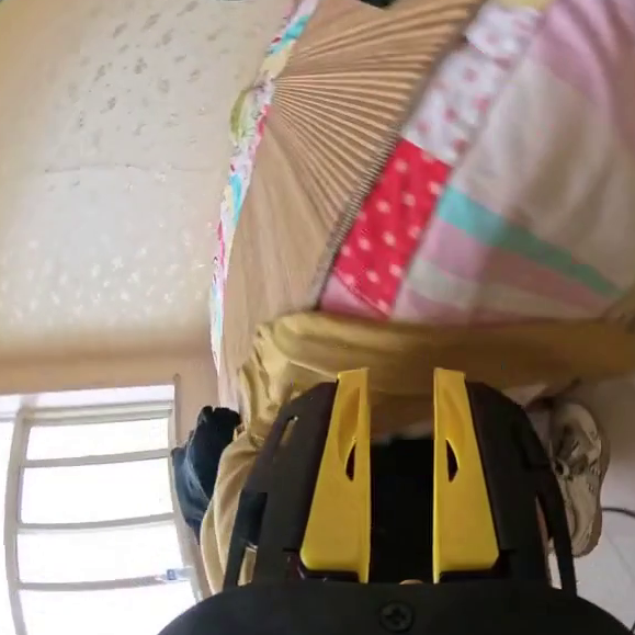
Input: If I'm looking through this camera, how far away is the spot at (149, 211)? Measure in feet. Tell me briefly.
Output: Roughly 5.6 feet.
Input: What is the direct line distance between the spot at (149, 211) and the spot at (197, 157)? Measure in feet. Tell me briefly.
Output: Best guess: 1.4 feet.
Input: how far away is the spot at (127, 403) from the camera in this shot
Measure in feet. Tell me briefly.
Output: 7.3 feet or so.
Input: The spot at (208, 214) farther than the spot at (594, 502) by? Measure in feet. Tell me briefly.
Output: My estimate is 4.9 feet.
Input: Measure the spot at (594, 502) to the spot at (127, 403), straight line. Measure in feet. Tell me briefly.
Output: 9.2 feet
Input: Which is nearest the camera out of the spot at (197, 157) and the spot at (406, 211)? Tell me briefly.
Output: The spot at (406, 211) is closest.
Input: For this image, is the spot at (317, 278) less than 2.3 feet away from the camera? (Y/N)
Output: Y
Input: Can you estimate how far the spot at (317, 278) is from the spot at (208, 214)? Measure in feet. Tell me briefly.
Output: roughly 5.6 feet
